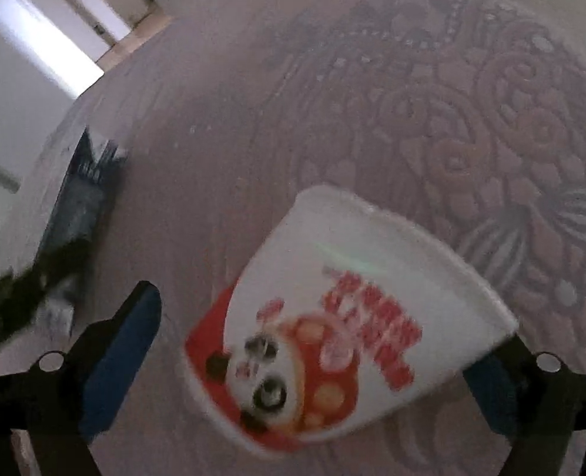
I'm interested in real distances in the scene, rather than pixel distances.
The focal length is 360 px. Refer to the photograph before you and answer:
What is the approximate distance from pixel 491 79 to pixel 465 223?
7.2 centimetres

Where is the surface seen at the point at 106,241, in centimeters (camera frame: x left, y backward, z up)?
(12.5, -22.1, -0.6)

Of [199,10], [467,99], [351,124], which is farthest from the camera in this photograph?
[199,10]

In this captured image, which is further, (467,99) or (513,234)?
(467,99)

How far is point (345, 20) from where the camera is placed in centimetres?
19.2

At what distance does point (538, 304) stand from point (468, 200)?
1.89 inches

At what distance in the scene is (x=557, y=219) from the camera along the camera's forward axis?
107mm

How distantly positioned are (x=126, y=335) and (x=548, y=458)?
3.96 inches

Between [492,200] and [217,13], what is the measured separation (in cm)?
27.9

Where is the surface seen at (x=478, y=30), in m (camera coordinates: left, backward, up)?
(-0.096, -0.146, 0.105)

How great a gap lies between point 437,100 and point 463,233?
0.212 feet

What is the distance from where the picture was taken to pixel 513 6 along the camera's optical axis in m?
0.141

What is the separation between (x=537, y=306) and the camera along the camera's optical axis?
4.02 inches

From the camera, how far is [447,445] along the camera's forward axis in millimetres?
101

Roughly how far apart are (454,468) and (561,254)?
8.3cm

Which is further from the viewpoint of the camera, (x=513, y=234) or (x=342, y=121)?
(x=342, y=121)

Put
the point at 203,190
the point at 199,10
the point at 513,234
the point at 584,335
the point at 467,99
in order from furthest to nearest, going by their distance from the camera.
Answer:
1. the point at 199,10
2. the point at 203,190
3. the point at 467,99
4. the point at 513,234
5. the point at 584,335

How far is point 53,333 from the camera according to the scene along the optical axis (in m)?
0.218

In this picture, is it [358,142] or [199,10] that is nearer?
[358,142]

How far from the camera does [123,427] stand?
16.3 centimetres

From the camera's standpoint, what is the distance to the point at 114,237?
0.217m

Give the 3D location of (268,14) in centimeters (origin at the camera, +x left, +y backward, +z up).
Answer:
(1.9, -23.3, 16.5)

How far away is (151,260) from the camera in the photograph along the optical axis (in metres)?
0.194
